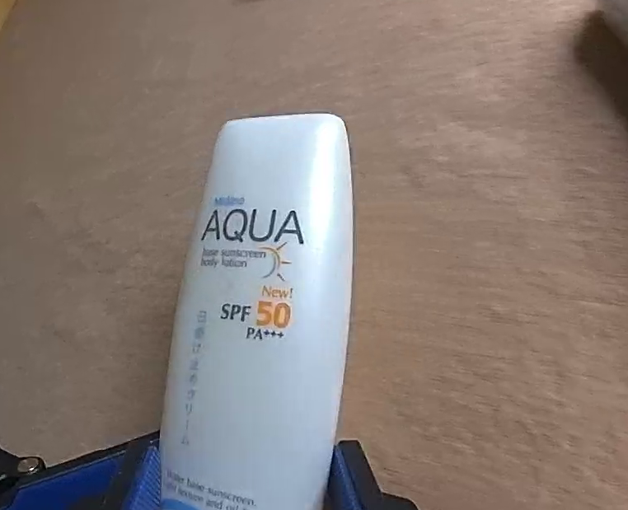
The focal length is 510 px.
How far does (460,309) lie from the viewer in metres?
0.12

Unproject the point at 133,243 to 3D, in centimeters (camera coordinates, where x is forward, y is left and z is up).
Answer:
(19.6, 7.2, 0.6)

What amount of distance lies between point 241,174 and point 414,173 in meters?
0.05

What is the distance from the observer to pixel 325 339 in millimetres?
111

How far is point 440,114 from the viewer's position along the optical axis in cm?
14.3

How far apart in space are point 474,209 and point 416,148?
26 mm

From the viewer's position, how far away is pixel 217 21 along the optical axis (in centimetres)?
21.3

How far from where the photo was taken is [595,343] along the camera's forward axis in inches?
4.13

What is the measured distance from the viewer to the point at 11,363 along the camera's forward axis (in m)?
0.23

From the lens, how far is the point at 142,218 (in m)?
0.20

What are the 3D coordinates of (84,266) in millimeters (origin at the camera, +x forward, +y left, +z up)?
(211, 102, -3)

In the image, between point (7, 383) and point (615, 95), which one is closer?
point (615, 95)

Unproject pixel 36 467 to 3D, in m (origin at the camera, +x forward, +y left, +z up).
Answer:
(0.119, 0.078, -0.059)

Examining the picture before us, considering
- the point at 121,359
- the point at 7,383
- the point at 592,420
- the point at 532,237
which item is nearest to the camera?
the point at 592,420

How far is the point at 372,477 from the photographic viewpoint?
99 mm

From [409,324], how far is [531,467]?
0.05 m

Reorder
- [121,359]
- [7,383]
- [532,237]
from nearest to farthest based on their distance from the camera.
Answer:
[532,237], [121,359], [7,383]

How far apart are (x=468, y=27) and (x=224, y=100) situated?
97mm

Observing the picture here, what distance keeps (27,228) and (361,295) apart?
0.21 meters

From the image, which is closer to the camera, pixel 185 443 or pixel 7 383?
pixel 185 443

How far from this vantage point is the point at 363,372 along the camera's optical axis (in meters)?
0.13

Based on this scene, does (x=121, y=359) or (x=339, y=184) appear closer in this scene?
(x=339, y=184)

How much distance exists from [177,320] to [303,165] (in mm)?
48
